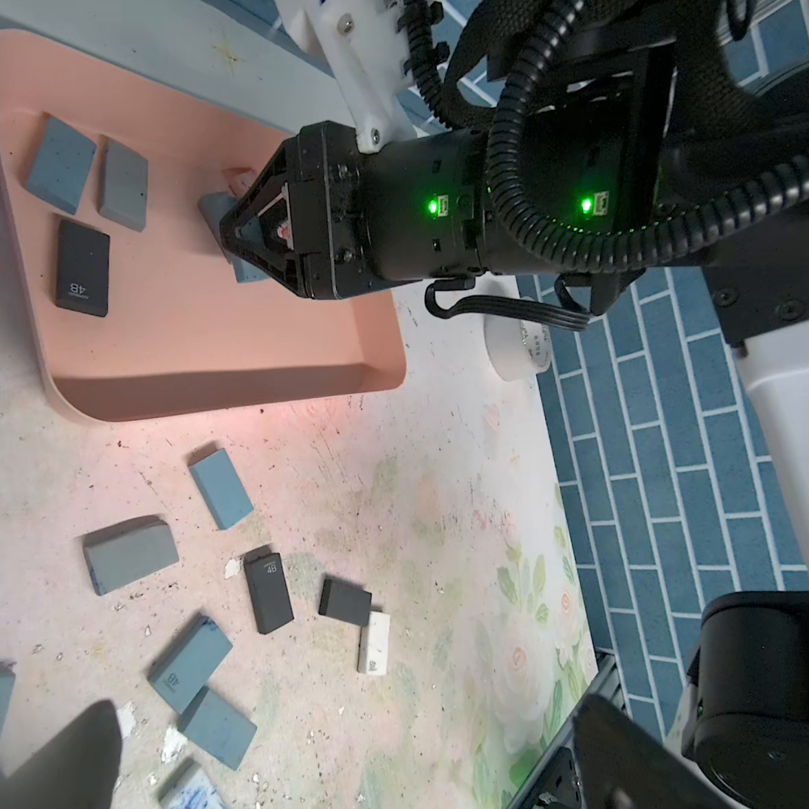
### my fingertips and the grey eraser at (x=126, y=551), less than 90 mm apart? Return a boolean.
false

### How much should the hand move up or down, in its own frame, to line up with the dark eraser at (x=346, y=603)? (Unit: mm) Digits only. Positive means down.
+176

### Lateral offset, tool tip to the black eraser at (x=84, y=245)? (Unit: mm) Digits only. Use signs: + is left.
+148

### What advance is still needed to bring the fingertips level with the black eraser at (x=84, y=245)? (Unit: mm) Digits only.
218

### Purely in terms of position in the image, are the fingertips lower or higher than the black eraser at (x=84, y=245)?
lower

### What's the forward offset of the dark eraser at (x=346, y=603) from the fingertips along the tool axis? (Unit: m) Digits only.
0.203

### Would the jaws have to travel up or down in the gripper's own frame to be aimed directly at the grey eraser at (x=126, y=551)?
down

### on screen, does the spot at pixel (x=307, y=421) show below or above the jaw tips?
above

